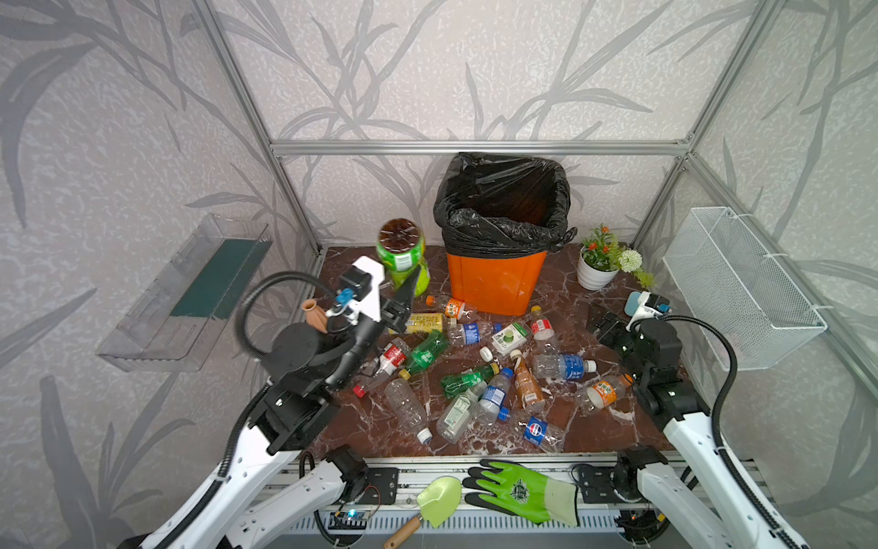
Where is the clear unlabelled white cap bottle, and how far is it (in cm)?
(405, 404), 81.6 cm
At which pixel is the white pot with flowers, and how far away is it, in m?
(602, 256), 1.005 m
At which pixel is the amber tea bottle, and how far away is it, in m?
(530, 393), 0.827 m
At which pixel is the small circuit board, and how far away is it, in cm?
(348, 517), 71.6 cm
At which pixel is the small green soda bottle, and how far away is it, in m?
(449, 385), 0.837 m
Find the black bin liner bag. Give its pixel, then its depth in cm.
(486, 205), 102.7 cm
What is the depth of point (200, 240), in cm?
73.0
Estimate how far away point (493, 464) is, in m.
0.767
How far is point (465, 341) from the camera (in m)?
0.957
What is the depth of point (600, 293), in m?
1.097
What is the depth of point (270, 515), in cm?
52.6
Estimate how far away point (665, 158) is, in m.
1.013
